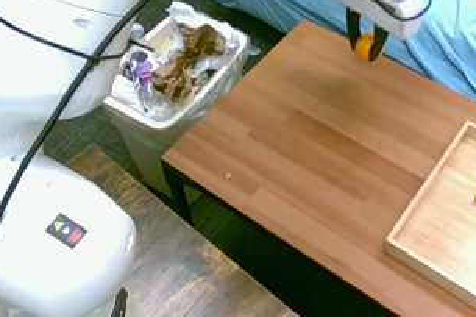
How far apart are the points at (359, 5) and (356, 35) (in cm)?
7.8
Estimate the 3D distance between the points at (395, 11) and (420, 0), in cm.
4.4
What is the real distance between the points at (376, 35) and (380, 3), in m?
0.073
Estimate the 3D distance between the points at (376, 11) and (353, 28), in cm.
9.3
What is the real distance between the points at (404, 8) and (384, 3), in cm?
5.3
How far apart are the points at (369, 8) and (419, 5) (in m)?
0.095
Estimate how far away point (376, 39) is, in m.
1.093
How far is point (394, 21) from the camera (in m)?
1.023
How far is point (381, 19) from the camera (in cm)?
104.6
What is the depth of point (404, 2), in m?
0.981
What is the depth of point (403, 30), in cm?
101.4
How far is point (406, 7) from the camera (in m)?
0.981
